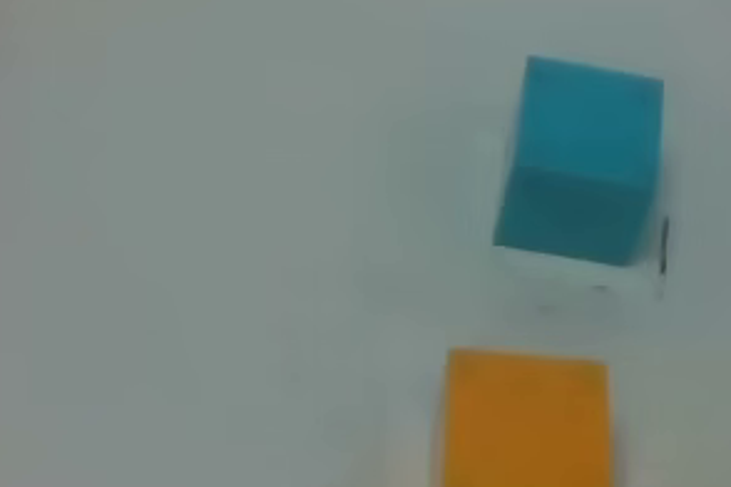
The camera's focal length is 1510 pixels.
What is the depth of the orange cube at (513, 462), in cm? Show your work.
True size ~ 4.0 cm
Opposite edges: (442, 455), (613, 472)
Size in pixels = sqrt((613 - 442)**2 + (472 - 455)**2) = 172 px
Distance from the camera = focal length * true size / size in pixels = 1510 * 4.0 / 172 = 35.1 cm
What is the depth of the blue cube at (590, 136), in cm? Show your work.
True size ~ 5.5 cm
Opposite edges: (569, 256), (603, 68)
Size in pixels = sqrt((603 - 569)**2 + (256 - 68)**2) = 191 px
Distance from the camera = focal length * true size / size in pixels = 1510 * 5.5 / 191 = 43.5 cm
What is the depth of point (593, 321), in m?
0.428
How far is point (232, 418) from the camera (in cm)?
39.4
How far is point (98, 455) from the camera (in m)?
0.383
